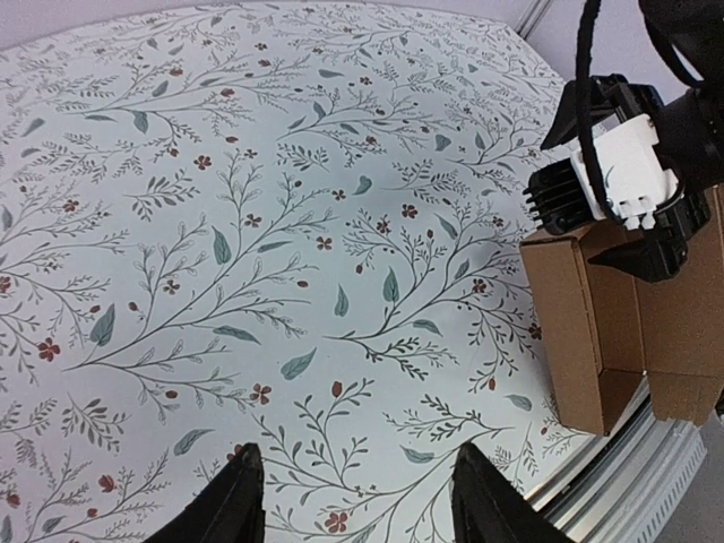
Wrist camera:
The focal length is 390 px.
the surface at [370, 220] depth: 345 millimetres
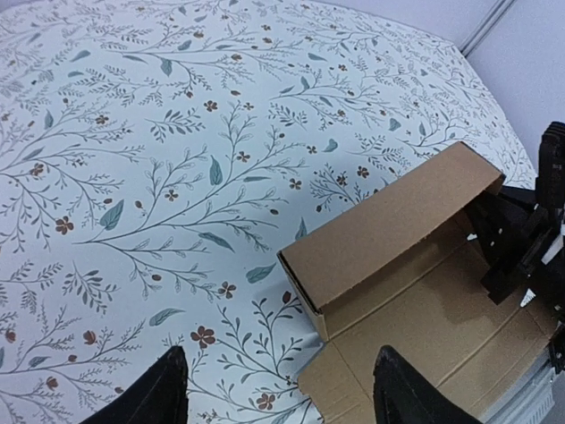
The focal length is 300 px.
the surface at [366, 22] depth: 557 millimetres
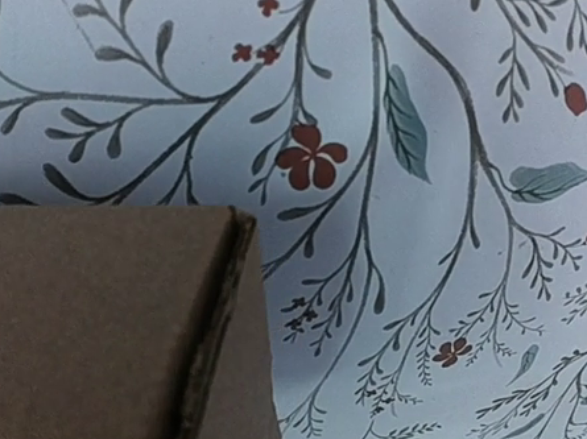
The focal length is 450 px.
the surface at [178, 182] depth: 96 millimetres
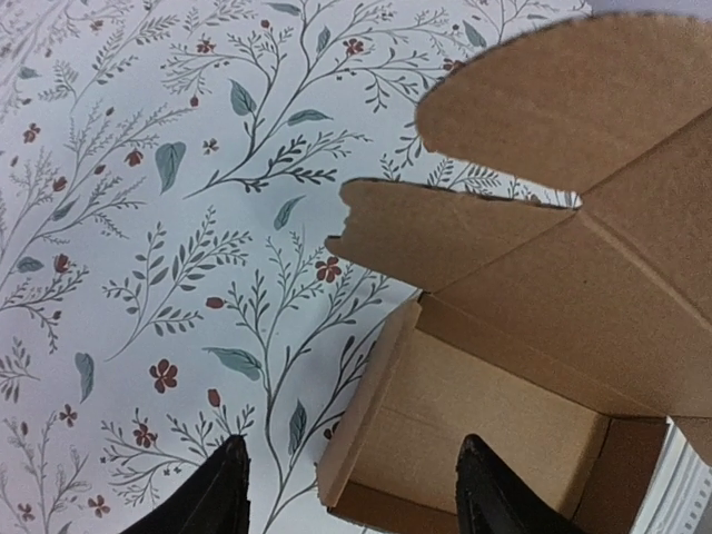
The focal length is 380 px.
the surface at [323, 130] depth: 221 millimetres
